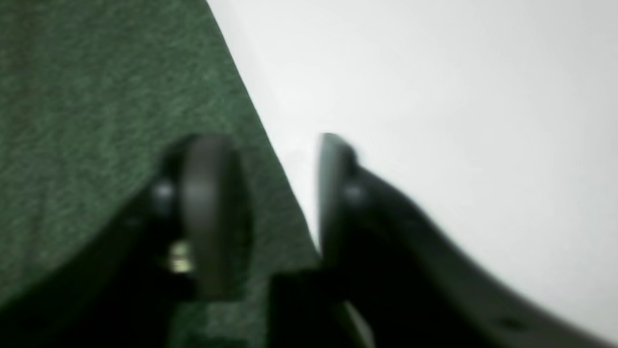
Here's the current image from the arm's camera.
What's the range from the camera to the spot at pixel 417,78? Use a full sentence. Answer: From the look of it, the spot at pixel 417,78 is 127 mm from the camera.
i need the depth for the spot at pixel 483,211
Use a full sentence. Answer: The camera sees the spot at pixel 483,211 at a depth of 119 mm.
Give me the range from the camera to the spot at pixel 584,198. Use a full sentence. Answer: The spot at pixel 584,198 has a depth from the camera of 120 mm.
